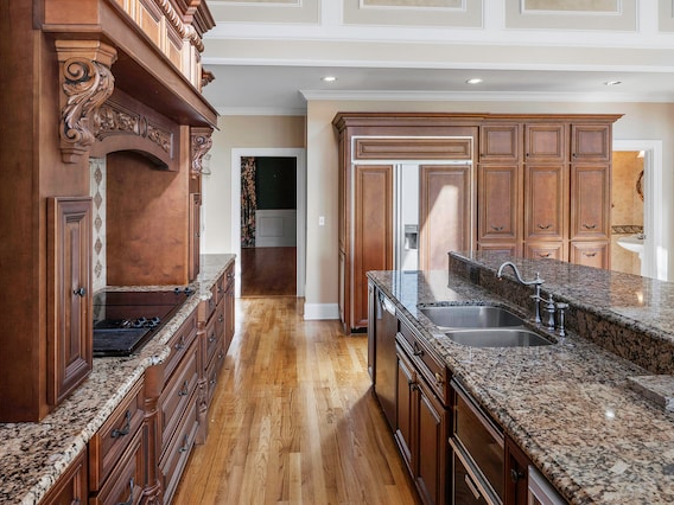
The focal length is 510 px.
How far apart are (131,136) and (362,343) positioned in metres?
3.29

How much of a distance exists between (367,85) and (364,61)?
79 cm

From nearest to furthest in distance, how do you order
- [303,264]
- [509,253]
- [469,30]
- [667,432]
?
[667,432] < [469,30] < [509,253] < [303,264]

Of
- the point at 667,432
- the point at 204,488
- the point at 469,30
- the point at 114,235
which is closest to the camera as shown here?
the point at 667,432

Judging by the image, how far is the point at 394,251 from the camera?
5.22 meters

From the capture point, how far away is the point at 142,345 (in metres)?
1.82

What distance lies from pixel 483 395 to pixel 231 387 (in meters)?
2.69

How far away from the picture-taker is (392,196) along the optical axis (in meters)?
5.17

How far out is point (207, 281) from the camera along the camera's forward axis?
318 centimetres

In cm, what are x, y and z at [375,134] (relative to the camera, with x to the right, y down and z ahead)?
(38, -118, 509)

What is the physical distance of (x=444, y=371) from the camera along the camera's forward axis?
5.84ft

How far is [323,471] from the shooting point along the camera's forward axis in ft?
8.39

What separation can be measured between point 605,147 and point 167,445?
529cm

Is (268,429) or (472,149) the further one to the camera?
(472,149)

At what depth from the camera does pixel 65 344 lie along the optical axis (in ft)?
4.38

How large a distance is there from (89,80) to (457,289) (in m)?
2.27

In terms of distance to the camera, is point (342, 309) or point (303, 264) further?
point (303, 264)

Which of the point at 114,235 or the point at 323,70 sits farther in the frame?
the point at 323,70

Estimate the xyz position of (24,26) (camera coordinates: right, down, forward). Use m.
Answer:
(-0.76, -0.55, 1.21)

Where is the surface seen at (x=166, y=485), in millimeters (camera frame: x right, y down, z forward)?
(-706, 966, 2085)

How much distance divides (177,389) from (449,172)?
3.78m

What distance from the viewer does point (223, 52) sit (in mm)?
4349

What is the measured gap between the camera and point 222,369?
405 cm
